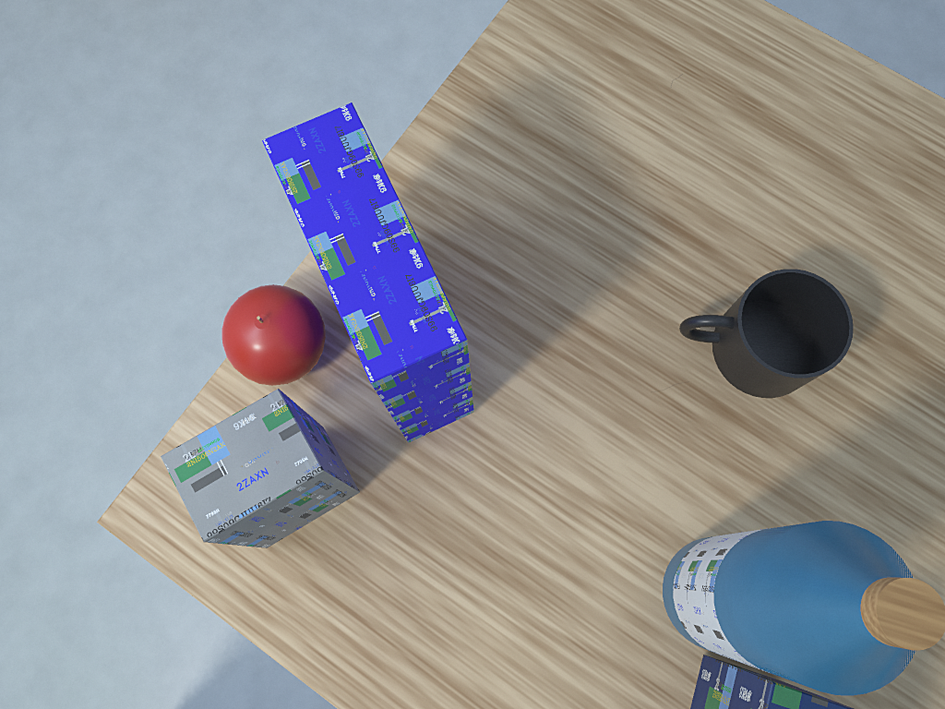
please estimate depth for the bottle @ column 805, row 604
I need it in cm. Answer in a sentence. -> The bottle @ column 805, row 604 has a depth from the camera of 40.3cm.
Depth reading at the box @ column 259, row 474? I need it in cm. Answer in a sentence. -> The estimated depth of the box @ column 259, row 474 from the camera is 53.1cm.
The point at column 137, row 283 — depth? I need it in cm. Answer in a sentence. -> The z-distance from the camera to the point at column 137, row 283 is 153.0cm.
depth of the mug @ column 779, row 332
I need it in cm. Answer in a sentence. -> The z-distance from the camera to the mug @ column 779, row 332 is 70.5cm.
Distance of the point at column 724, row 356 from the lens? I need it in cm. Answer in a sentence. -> The range from the camera to the point at column 724, row 356 is 67.8cm.
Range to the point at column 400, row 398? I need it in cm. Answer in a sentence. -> In camera coordinates, the point at column 400, row 398 has a depth of 53.3cm.
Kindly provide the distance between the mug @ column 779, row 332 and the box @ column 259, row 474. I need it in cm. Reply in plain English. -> Straight-line distance, the mug @ column 779, row 332 to the box @ column 259, row 474: 44.7cm.
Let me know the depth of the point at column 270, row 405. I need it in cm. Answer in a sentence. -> From the lens, the point at column 270, row 405 is about 54.2cm away.
